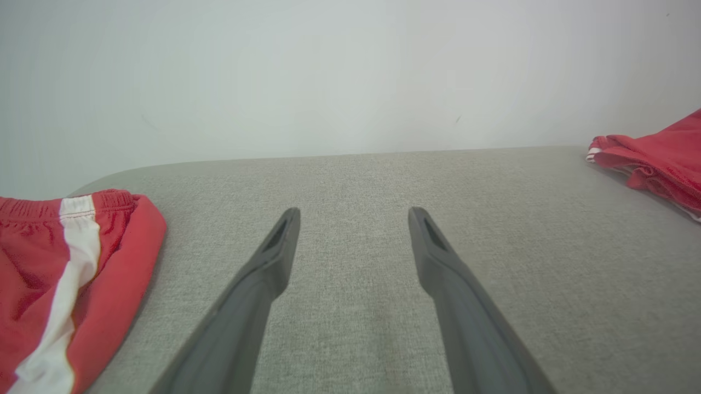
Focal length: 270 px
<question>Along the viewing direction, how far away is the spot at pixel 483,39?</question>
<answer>Around 0.449 m.</answer>
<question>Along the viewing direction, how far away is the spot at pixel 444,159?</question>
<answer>Around 0.356 m.</answer>
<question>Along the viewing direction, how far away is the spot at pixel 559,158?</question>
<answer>Around 0.349 m.</answer>
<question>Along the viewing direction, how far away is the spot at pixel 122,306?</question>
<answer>Around 0.151 m.</answer>
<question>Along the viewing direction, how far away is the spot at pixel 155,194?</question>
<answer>Around 0.286 m.</answer>
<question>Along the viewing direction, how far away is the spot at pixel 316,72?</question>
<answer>Around 0.455 m.</answer>
